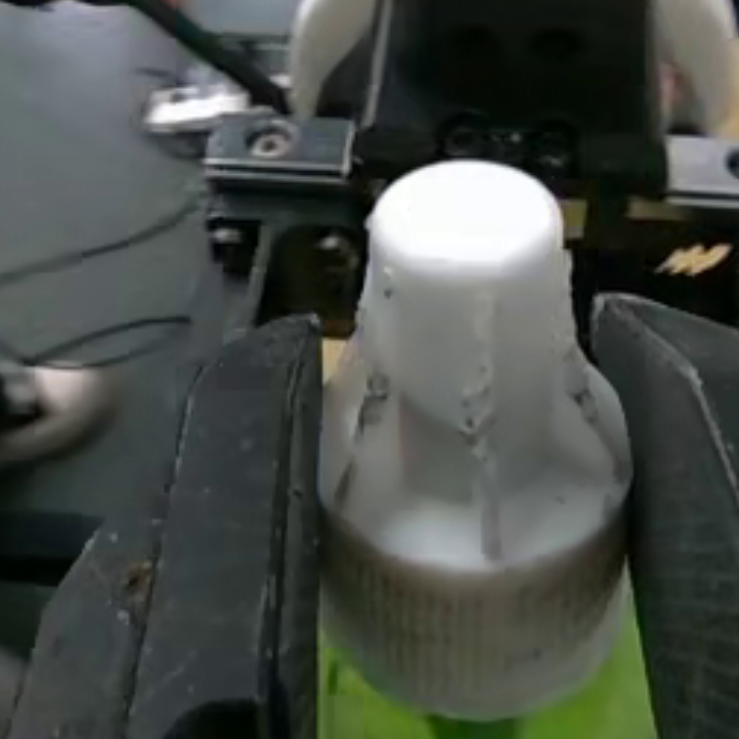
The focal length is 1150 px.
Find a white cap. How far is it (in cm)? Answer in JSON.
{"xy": [476, 453], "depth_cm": 8.1}
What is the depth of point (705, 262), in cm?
14.4
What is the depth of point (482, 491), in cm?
8.2
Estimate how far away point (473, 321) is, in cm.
7.7
